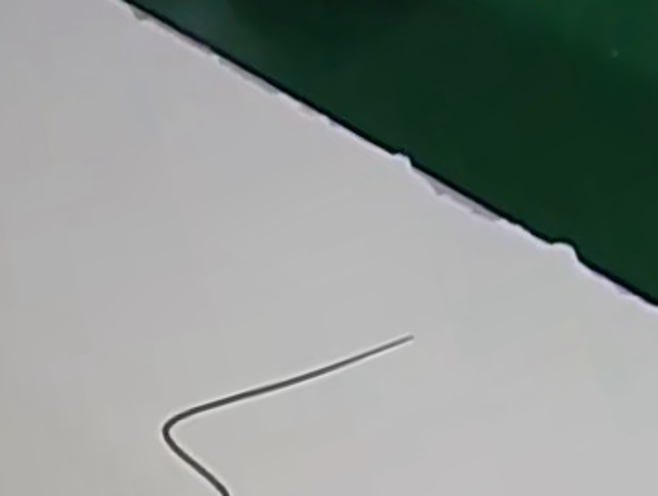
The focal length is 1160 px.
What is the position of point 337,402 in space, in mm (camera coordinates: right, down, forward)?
(2, 34, 254)

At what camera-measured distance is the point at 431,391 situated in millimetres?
254

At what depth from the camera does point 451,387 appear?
0.255 m

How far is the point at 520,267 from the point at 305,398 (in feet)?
0.192

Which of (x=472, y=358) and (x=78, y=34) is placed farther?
(x=78, y=34)

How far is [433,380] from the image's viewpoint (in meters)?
0.255

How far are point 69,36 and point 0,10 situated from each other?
0.073 ft

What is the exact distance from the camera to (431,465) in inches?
9.68

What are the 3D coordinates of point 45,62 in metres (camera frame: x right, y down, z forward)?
(-0.084, -0.055, 0.342)

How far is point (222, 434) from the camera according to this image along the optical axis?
0.817ft

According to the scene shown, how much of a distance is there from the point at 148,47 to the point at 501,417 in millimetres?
148

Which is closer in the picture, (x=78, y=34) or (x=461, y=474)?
(x=461, y=474)

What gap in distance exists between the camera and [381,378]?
0.257m

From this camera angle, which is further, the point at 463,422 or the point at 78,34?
the point at 78,34

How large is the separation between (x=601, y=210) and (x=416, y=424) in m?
0.142

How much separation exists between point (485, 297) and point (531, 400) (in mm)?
26

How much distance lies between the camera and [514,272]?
0.268 m

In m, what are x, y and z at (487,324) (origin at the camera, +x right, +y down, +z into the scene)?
(0.036, 0.017, 0.262)

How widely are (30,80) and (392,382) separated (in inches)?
6.18

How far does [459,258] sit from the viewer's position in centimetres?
27.1

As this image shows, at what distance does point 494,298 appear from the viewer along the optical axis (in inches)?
10.43
